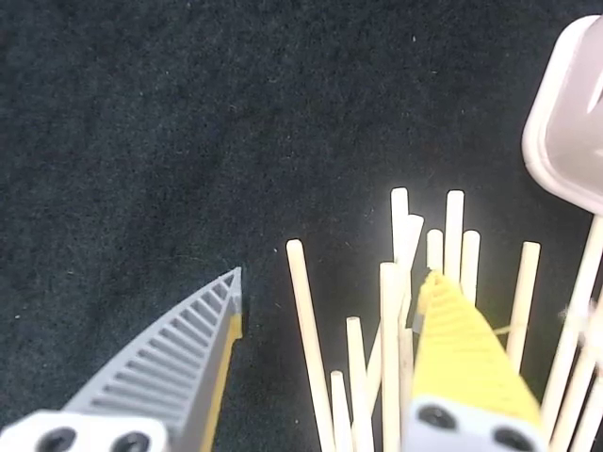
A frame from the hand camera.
Q1. From the camera, how far is pixel column 263, row 136? Use inches. Format: JSON
A1. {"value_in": 6.1}

Q2. camera to pixel column 333, row 314 distance pls
Use inches. Format: JSON
A2. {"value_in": 6.1}

Q3. What distance separates pixel column 299, row 168 from the camera? Use inches. Format: JSON
A3. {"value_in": 6.1}

Q4. Please tell me the depth of pixel column 389, row 361 as seen from the camera. Use inches. Format: JSON
A4. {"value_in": 6.0}

Q5. Guess how far pixel column 326, row 160 is from the lens. Use inches. Format: JSON
A5. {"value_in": 6.2}

Q6. Camera distance of pixel column 304, row 201? Use inches. Format: JSON
A6. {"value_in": 6.1}

